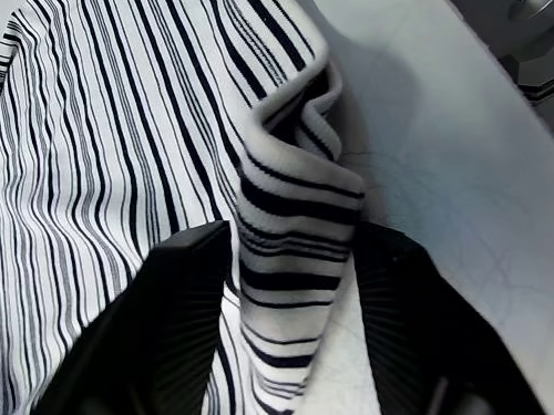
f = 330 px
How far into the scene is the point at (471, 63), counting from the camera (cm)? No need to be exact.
9 centimeters.
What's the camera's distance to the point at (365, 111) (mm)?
107 millimeters.
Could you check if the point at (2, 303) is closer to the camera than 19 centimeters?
No.
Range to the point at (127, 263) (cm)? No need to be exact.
16 centimeters.
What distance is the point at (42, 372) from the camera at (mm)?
218 millimeters.
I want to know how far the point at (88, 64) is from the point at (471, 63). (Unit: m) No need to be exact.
0.21 meters.
